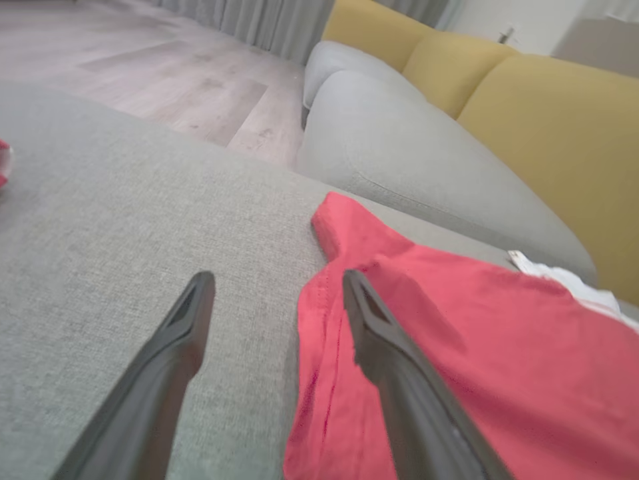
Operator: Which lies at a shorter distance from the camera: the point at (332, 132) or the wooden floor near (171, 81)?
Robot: The point at (332, 132)
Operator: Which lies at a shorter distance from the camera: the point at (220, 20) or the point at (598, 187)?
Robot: The point at (598, 187)
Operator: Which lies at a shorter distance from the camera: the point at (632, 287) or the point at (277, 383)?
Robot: The point at (277, 383)
